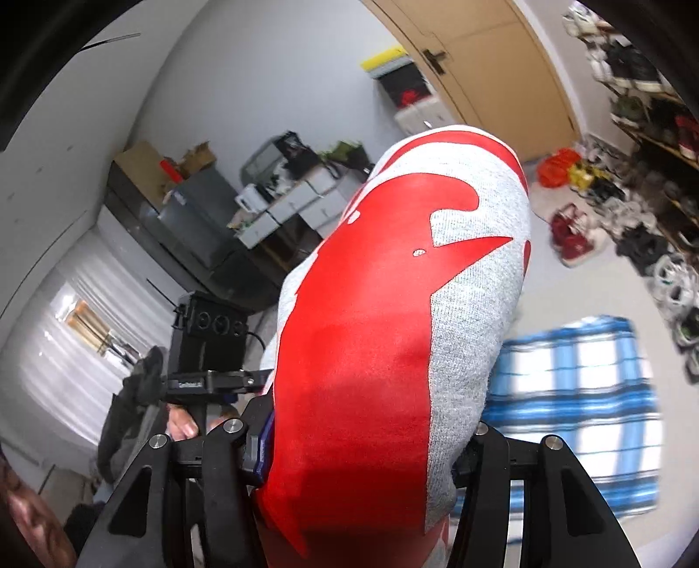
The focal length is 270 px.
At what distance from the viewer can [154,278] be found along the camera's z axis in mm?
2419

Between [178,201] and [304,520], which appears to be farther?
[178,201]

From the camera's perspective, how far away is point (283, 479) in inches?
2.58

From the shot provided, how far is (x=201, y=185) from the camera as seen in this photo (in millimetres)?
1740

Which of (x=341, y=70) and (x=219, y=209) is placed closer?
(x=341, y=70)

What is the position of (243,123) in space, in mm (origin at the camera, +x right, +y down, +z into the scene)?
(-854, -1322, 1566)

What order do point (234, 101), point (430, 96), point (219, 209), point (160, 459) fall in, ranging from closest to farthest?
point (160, 459)
point (430, 96)
point (234, 101)
point (219, 209)

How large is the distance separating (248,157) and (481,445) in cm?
226.7

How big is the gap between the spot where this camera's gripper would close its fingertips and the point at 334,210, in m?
1.599

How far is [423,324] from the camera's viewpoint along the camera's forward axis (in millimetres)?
70

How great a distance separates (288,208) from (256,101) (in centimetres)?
89.2

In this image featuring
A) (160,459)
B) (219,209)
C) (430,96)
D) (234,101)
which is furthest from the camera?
(219,209)

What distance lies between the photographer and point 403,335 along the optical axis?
0.070 m

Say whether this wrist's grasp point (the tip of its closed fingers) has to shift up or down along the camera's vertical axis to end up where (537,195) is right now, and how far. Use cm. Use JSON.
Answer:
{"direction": "up", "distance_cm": 62.1}

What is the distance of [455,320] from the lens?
0.071 meters

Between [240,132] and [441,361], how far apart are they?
7.281 feet

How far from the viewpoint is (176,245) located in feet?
6.965

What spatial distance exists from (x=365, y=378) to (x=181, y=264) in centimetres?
288.4

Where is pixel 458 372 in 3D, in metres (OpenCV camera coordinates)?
(0.028, 0.020, 0.069)

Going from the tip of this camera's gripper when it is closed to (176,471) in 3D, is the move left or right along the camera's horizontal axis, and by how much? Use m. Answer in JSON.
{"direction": "left", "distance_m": 0.060}

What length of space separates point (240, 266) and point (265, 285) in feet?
0.897

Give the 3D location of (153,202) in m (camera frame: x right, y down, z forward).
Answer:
(-1.795, -0.864, 1.741)

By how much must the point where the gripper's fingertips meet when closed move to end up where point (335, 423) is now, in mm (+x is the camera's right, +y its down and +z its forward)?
(-7, -4, -63)

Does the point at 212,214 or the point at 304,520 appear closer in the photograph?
the point at 304,520

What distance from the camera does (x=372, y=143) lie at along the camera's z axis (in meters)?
1.633

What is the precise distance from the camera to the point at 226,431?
0.075 meters

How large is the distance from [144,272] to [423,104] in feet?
10.252
